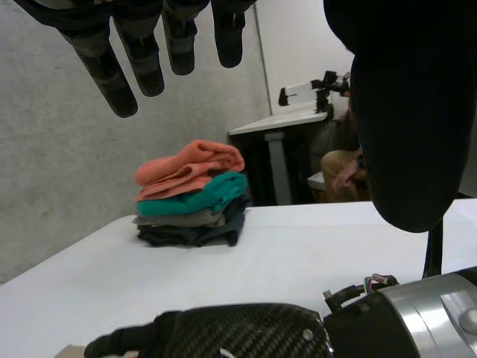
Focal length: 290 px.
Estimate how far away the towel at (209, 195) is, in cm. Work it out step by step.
True size ≈ 23.4 cm
Edge pixels: (149, 216), (247, 183)
Apparent size = √((247 - 149)² + (216 - 183)²) = 103 px
Depth = focal length · true size / apparent size = 290 · 23.4 / 103 = 65.9 cm
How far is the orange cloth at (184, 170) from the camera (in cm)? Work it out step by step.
True size ≈ 22.9 cm
Edge pixels: (141, 190), (235, 148)
Apparent size = √((235 - 141)² + (190 - 148)²) = 103 px
Depth = focal length · true size / apparent size = 290 · 22.9 / 103 = 64.5 cm
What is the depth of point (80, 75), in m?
0.85
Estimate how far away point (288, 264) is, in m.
0.48
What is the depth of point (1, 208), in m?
0.64
